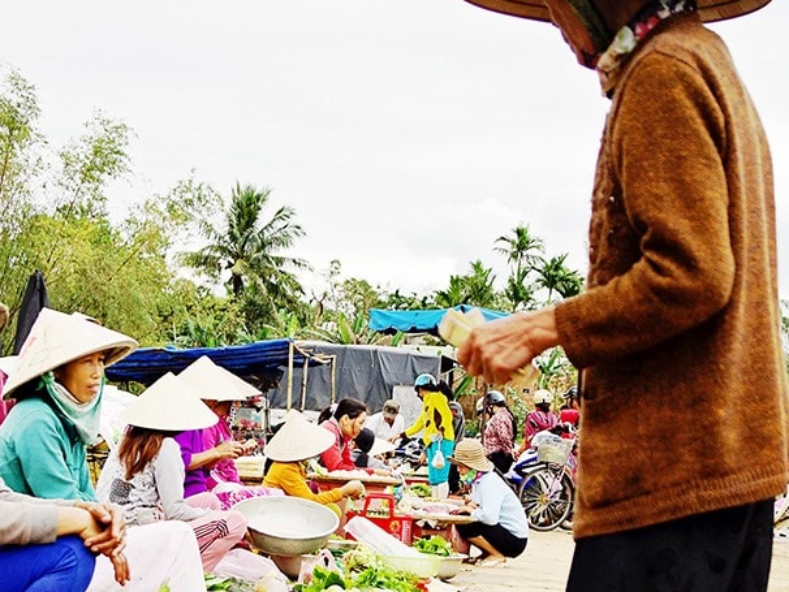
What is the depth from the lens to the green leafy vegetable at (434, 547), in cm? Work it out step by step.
Edges: (412, 545), (452, 552)
Real size across the line of sight ~ 29.7 cm
Size in the image = sqrt((452 - 412)**2 + (552 - 545)**2) = 41 px
Focal length ~ 1320 px
Depth = focal length * real size / size in the image = 1320 * 29.7 / 41 = 956.2 cm
